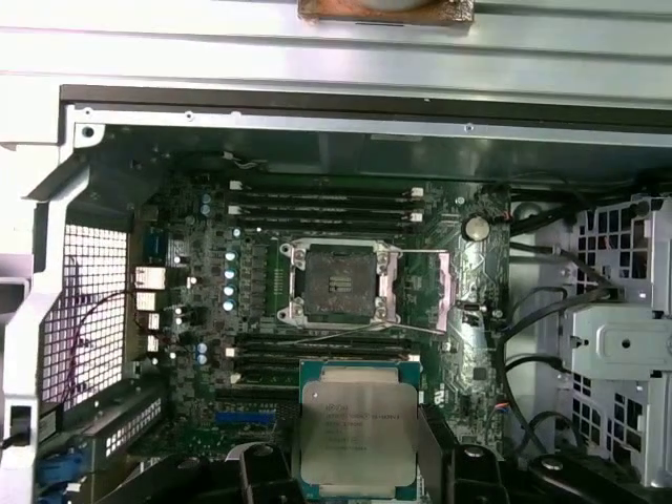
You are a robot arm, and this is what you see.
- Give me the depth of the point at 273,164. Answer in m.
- Close to 0.33 m.
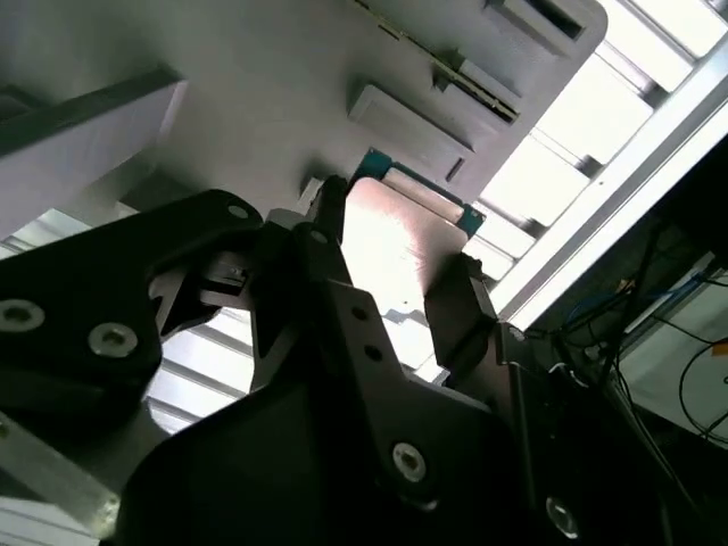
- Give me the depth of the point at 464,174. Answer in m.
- Close to 0.21 m.
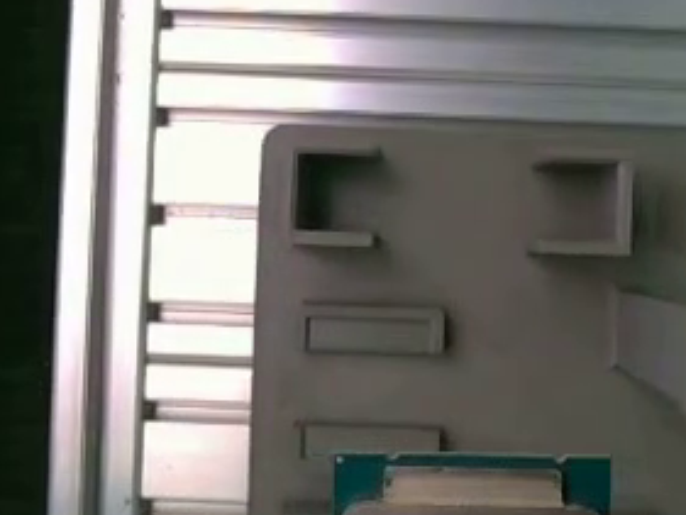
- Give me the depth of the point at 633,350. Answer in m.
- Close to 0.35 m.
